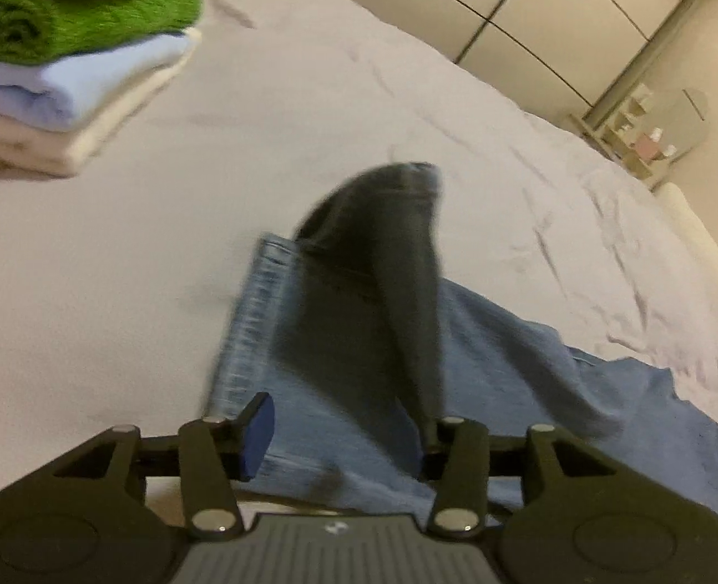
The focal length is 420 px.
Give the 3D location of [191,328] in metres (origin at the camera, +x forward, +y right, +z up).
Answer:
(0.190, -0.082, -0.018)

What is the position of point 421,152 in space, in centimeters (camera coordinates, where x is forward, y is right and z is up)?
(52.9, 8.4, 18.7)

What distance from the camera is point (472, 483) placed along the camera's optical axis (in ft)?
0.236

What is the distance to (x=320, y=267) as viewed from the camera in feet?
0.862

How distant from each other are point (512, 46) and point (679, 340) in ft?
5.925

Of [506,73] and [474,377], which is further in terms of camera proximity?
[506,73]

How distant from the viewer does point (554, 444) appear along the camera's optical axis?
8.5 centimetres

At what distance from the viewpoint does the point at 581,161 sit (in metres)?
1.085

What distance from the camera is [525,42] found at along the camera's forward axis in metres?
1.788

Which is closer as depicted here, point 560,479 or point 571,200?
point 560,479

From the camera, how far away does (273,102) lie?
37.4cm

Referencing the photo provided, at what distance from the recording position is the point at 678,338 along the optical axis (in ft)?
2.269

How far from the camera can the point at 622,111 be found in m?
1.918

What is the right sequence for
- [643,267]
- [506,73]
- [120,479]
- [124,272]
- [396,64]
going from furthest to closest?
[506,73] > [643,267] > [396,64] > [124,272] > [120,479]

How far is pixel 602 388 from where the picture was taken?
1.100 ft

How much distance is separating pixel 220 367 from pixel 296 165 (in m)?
0.210

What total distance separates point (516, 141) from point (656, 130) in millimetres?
1520

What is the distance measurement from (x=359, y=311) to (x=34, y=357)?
183 millimetres

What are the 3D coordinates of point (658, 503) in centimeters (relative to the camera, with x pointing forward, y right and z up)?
(5.3, 5.6, -3.8)

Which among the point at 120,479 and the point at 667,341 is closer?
the point at 120,479

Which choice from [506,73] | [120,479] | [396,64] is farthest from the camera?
[506,73]

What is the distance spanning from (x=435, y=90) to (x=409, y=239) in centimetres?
61.5

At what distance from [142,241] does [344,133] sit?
279 mm
